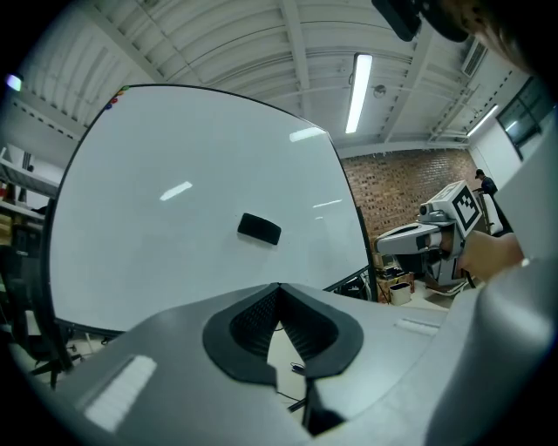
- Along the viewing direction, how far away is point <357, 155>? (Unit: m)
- around 2.261 m
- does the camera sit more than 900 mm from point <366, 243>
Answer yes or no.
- no
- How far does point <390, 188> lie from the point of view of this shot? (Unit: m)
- around 1.967 m
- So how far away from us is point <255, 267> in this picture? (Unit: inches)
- around 12.7 in
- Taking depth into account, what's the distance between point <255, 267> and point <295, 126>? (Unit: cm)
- around 70.8 cm
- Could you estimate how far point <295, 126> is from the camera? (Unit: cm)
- around 61.5 cm
